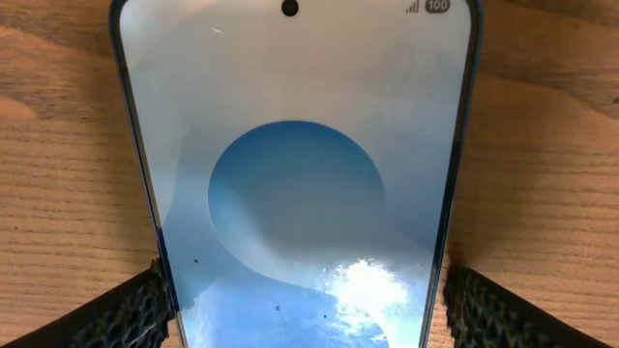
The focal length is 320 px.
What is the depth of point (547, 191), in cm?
8.3
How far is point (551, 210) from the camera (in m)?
0.09
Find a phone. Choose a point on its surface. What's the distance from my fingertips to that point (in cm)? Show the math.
Where the fingertips would meet: pixel (308, 285), depth ≈ 9.5 cm
Phone: pixel (297, 96), depth ≈ 6.7 cm
Forward = object depth − fingertip depth = 6.7 − 9.5 = -2.8 cm
Right of the fingertips ≈ -0.2 cm
Down from the fingertips ≈ -5.0 cm
Straight-line distance = √(forward² + right² + down²) = √((-2.8)² + (-0.2)² + (-5.0)²) = 5.7 cm
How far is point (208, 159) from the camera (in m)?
0.07
